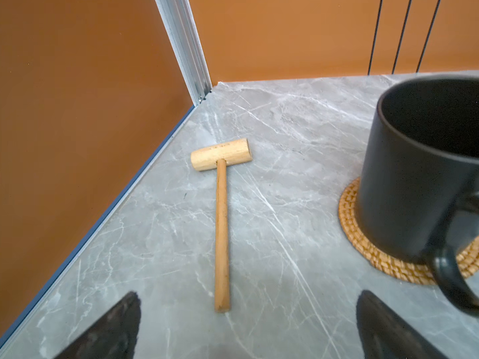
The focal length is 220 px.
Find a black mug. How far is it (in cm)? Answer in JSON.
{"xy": [449, 174], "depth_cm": 10.9}
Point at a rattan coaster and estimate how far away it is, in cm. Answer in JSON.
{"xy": [352, 223], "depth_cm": 19.7}
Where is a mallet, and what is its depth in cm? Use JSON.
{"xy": [221, 223], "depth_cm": 21.3}
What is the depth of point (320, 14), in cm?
36.7
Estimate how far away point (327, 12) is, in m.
0.363
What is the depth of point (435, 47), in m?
0.350
